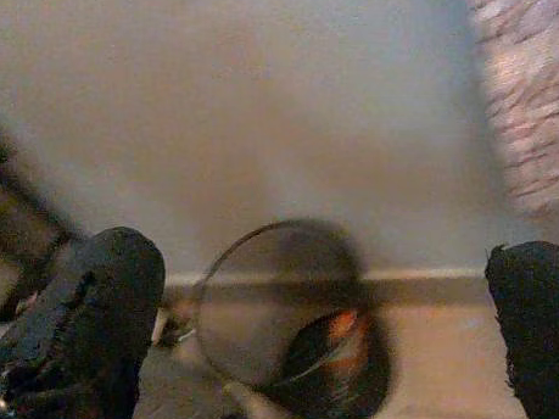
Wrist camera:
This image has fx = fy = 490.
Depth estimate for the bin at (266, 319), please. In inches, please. around 38.1 in
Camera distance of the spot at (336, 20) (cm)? around 49.0 cm
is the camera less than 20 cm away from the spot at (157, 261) yes
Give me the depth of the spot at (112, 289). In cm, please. around 7.9 cm
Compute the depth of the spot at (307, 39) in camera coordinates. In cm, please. around 51.8 cm
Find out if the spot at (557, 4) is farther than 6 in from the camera yes
